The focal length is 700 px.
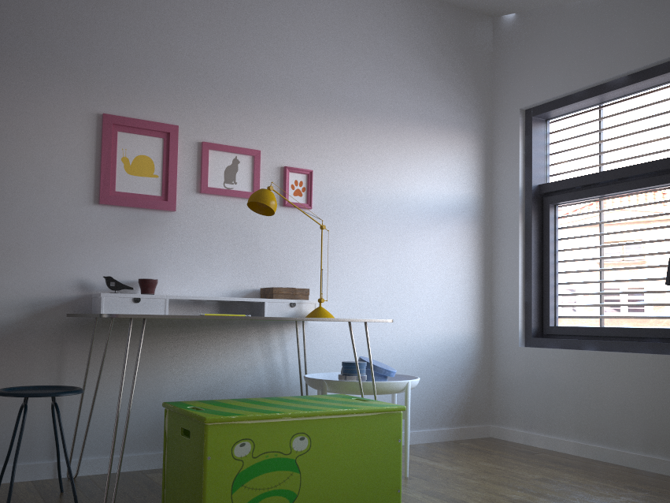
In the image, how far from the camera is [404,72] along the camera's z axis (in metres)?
4.39

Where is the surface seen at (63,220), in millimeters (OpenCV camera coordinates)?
(-1272, -144, 3301)

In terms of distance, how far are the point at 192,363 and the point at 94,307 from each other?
0.58 m

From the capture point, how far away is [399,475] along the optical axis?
2642 millimetres

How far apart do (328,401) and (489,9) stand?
3037mm

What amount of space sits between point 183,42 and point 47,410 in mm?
1942

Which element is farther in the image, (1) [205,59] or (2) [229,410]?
(1) [205,59]

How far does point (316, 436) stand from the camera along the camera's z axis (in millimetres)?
2474

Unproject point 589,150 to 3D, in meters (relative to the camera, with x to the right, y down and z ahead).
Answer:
(1.54, -0.61, 4.22)

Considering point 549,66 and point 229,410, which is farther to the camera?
point 549,66

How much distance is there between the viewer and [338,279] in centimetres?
403

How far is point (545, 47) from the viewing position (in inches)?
172

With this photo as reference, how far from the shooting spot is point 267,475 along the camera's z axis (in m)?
2.37

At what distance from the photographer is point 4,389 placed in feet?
9.04

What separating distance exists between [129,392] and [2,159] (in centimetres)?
122

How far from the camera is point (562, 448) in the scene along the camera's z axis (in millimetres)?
3991

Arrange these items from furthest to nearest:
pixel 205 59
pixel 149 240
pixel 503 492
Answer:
pixel 205 59 → pixel 149 240 → pixel 503 492

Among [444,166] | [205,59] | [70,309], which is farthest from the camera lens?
[444,166]

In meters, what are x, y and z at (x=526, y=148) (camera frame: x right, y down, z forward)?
(1.24, -0.66, 4.51)

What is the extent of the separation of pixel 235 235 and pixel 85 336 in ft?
3.01

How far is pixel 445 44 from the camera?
4.57 metres

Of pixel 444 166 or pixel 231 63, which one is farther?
pixel 444 166

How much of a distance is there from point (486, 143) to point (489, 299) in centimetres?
104
